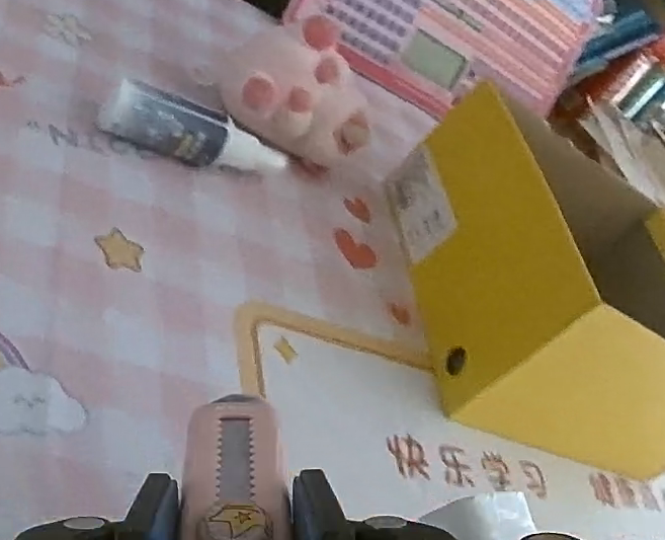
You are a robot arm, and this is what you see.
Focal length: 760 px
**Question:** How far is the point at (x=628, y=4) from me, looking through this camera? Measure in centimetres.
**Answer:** It's roughly 84.6 centimetres from the lens.

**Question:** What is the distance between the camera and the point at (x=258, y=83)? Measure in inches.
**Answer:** Its depth is about 18.0 inches.

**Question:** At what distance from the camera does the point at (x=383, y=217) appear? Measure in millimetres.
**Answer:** Depth: 540 millimetres.

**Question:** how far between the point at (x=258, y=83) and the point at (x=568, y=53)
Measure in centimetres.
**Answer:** Straight line: 45.9 centimetres.

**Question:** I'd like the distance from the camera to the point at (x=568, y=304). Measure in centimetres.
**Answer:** Estimated at 38.8 centimetres.

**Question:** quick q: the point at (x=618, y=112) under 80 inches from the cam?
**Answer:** Yes

